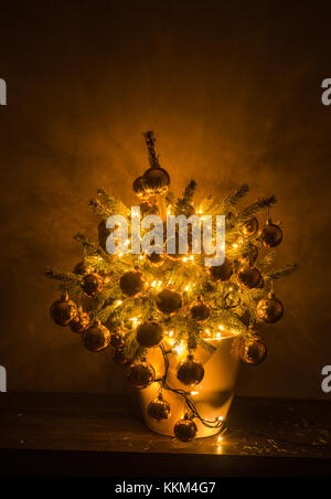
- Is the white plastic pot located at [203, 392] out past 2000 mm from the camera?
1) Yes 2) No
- 2) No
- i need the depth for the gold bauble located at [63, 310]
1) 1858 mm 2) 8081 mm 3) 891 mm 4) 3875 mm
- 3) 891 mm
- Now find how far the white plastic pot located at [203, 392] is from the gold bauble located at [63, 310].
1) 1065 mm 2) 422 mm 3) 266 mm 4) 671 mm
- 3) 266 mm
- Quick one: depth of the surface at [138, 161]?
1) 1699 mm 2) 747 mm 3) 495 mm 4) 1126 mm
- 4) 1126 mm
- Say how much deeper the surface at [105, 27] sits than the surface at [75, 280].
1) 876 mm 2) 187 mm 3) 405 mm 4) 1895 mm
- 2) 187 mm
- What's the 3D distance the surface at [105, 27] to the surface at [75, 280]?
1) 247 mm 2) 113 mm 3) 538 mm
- 3) 538 mm
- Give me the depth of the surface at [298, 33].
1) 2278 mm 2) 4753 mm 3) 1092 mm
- 3) 1092 mm
